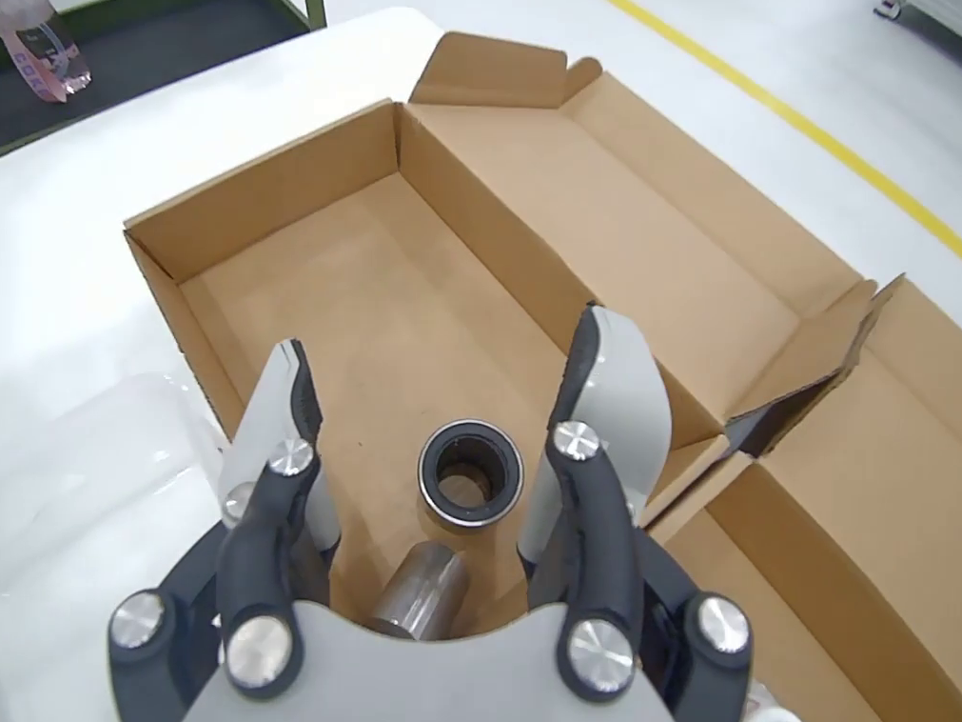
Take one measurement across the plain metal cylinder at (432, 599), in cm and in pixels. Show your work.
True span ~ 3.8 cm
Endpoints: (390, 578), (458, 612)
Apparent span = sqrt((458 - 390)**2 + (612 - 578)**2) = 76 px
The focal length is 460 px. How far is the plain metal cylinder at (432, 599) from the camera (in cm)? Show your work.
Distance = focal length * true span / apparent span = 460 * 3.8 / 76 = 23.0 cm
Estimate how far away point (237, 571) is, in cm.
6.8
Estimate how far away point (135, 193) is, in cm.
38.1
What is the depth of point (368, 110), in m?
0.33
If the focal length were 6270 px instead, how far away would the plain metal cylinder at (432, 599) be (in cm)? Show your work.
Distance = focal length * true span / apparent span = 6270 * 3.8 / 76 = 313.5 cm
